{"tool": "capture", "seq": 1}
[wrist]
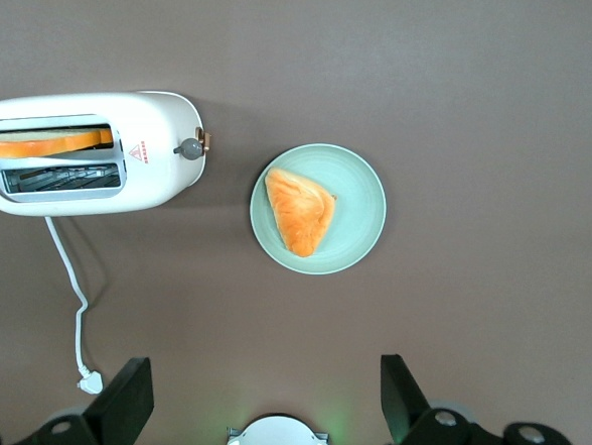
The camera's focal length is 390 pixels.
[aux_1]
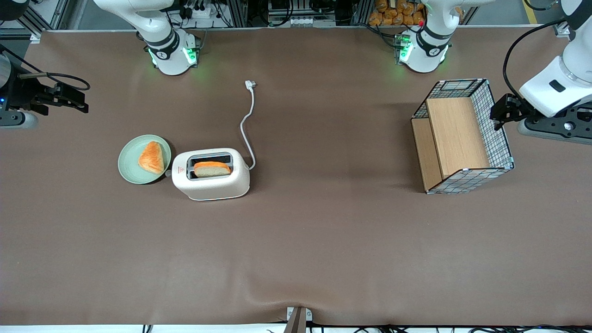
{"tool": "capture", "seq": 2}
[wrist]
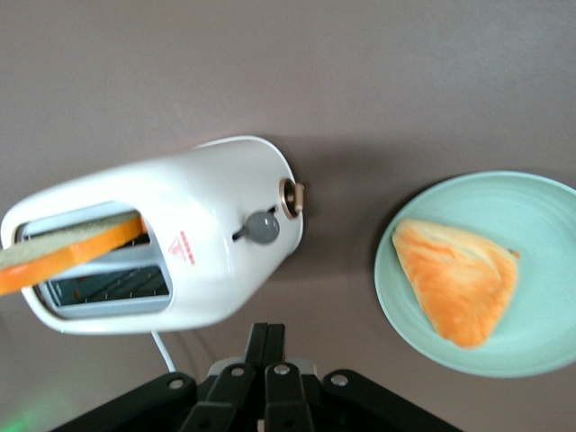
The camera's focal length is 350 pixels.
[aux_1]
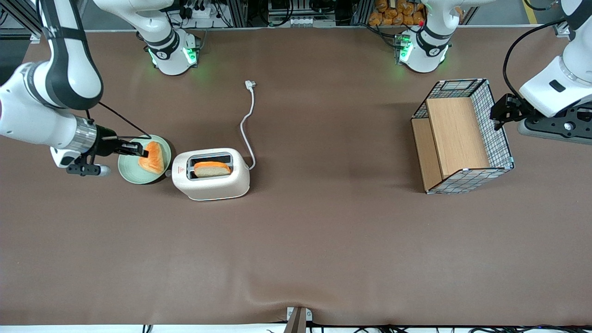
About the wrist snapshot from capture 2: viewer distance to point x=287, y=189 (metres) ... 0.327
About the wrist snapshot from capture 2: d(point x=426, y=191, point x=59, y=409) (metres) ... 0.733
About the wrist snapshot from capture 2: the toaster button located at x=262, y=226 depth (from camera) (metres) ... 0.231
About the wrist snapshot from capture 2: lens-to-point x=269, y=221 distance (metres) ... 0.230
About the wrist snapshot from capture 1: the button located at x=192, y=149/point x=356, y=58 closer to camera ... button located at x=192, y=149
